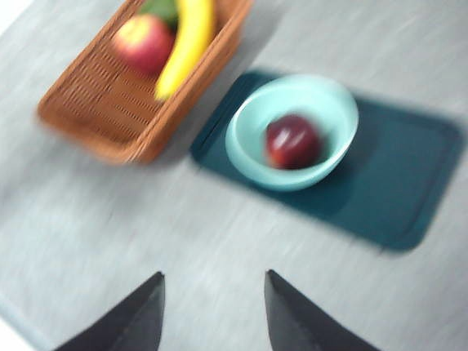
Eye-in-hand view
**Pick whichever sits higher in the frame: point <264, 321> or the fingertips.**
The fingertips are higher in the frame.

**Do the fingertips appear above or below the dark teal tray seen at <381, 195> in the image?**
The fingertips appear below the dark teal tray seen at <381, 195> in the image.

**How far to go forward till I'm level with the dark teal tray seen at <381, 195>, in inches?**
9.1 in more.

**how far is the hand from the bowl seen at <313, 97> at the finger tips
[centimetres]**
I'd put it at 31.3 cm.

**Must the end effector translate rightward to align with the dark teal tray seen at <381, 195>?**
yes

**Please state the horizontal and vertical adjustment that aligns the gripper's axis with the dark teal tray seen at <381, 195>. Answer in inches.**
Go 6.5 in to the right and 2.3 in down.

